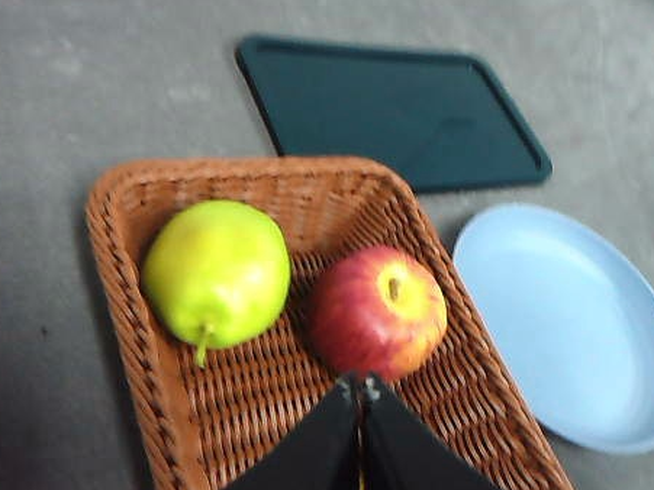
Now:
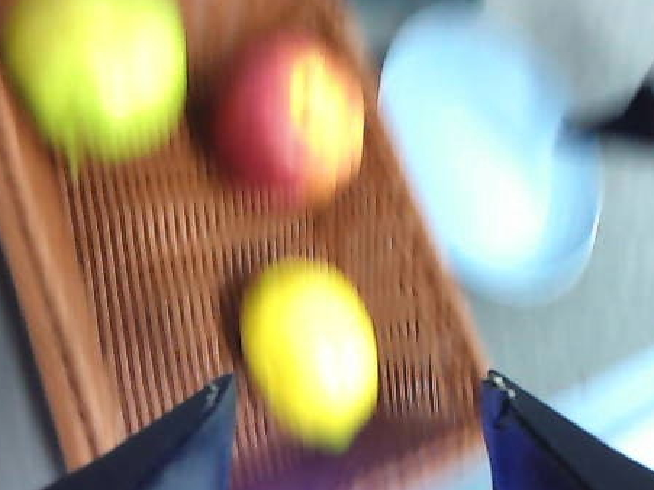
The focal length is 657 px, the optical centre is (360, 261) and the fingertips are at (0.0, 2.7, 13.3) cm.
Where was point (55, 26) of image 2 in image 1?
[186, 252]
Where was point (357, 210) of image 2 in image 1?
[445, 379]
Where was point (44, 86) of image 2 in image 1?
[176, 300]
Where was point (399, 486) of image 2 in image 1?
out of view
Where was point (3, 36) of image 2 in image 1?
[145, 264]
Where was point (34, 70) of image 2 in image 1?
[168, 285]
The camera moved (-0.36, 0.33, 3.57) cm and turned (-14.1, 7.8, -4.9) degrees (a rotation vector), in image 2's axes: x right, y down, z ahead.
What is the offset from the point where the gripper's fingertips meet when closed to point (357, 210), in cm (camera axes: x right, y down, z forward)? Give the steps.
Match in image 1: (445, 379)
Lens distortion: small
Corrected for the turn = (445, 379) rotated by (14.1, -7.8, 4.9) degrees = (351, 219)
Disparity in y = 219 - 210 = 9 px, too small to triangulate
Depth ≈ 35.5 cm
Right of the camera = (x - centre x) × depth / focal length = (357 - 360) × 35.5 / 657 = -0.2 cm
Down from the camera = (y - centre y) × depth / focal length = (210 - 261) × 35.5 / 657 = -2.8 cm
From the fingertips = (right, down, depth) - fingertips = (-0.2, -2.8, 35.5) - (0.0, 2.7, 13.3) = (-0.2, -5.5, 22.2) cm
Between the fingers? no
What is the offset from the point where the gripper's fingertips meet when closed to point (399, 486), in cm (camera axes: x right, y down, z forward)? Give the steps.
Match in image 1: out of view, so can't triangulate
Depth ≈ 28.2 cm
Right of the camera = (x - centre x) × depth / focal length = (399 - 360) × 28.2 / 657 = 1.7 cm
Down from the camera = (y - centre y) × depth / focal length = (486 - 261) × 28.2 / 657 = 9.7 cm
From the fingertips = (right, down, depth) - fingertips = (1.7, 9.7, 28.2) - (0.0, 2.7, 13.3) = (1.7, 7.0, 14.9) cm
Between the fingers? no
